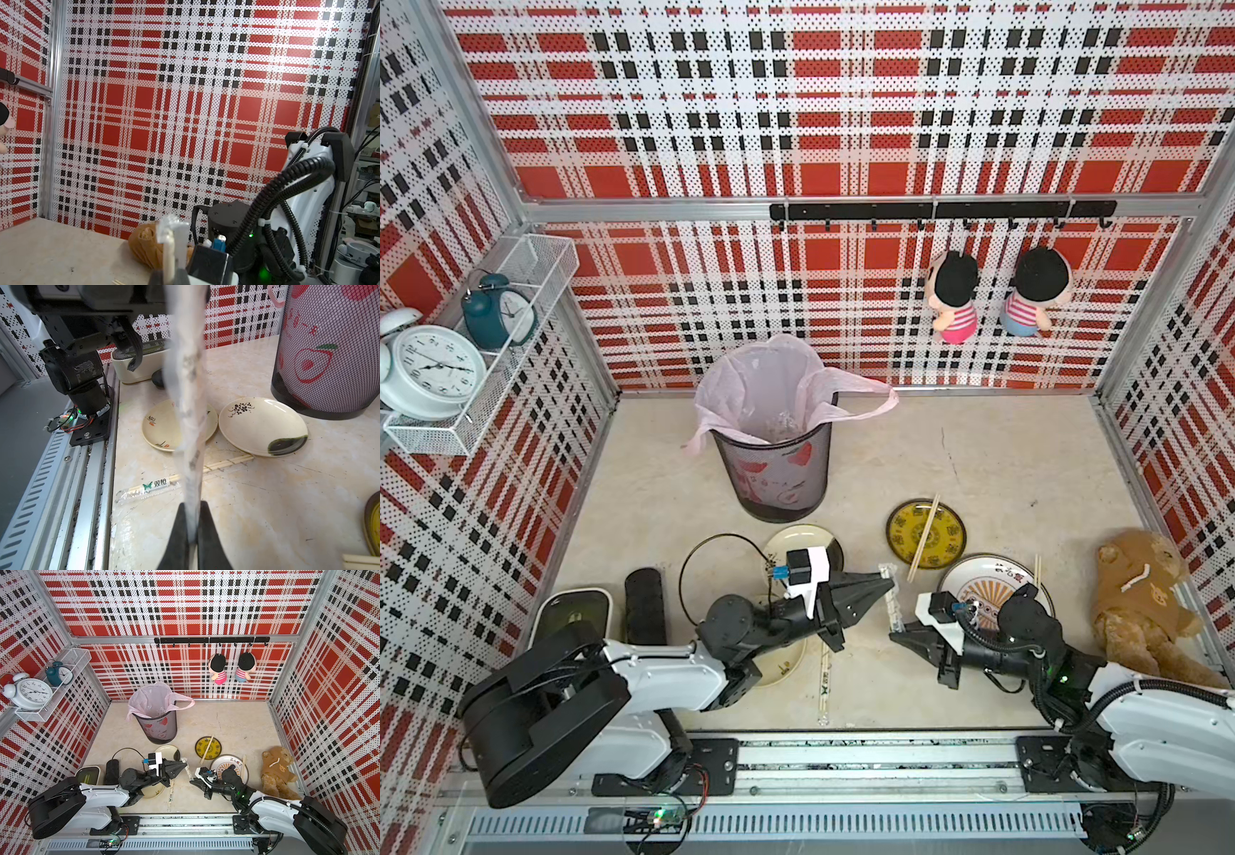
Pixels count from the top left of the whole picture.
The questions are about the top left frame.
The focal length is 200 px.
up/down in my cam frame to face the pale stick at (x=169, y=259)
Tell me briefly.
Up.
